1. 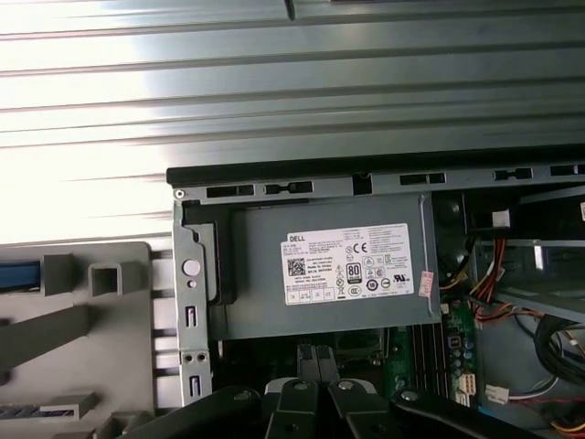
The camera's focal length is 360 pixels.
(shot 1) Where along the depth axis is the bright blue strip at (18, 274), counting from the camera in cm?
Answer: ~30.1cm
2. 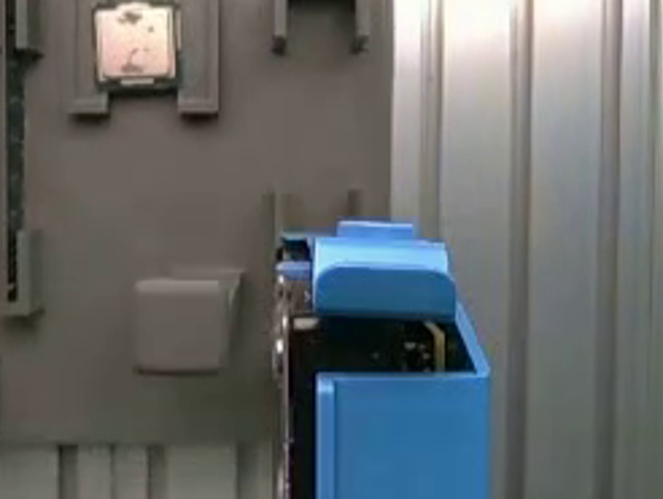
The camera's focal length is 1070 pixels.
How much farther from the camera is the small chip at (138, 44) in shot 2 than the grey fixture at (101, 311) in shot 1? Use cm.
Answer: 8.9cm
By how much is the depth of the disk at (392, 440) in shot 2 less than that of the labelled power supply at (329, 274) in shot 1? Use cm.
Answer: 9.5cm
